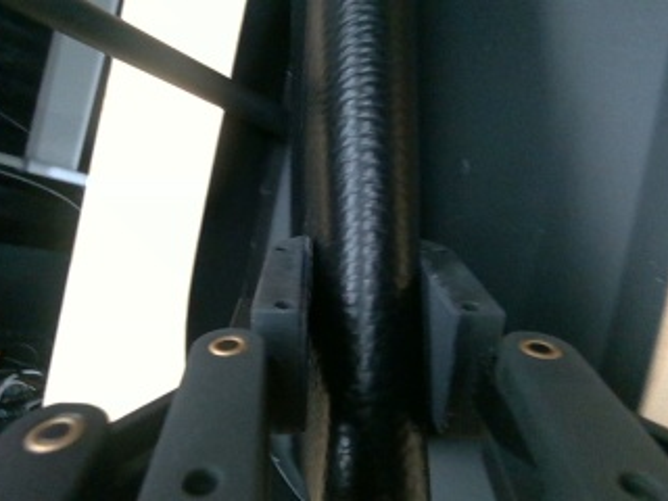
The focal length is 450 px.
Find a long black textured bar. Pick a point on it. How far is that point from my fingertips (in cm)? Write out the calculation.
Where the fingertips would meet: pixel (352, 280), depth: about 11.4 cm
Long black textured bar: pixel (358, 101), depth: about 11.0 cm
Ahead = object depth - fingertip depth = 11.0 - 11.4 = -0.4 cm
Right of the fingertips: about 0.1 cm
Down from the fingertips: about -4.4 cm
Distance = sqrt(ahead^2 + right^2 + down^2) = sqrt((-0.4)^2 + 0.1^2 + (-4.4)^2) = 4.4 cm
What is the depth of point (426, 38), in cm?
16.5
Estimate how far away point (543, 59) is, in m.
0.135
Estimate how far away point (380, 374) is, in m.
0.088
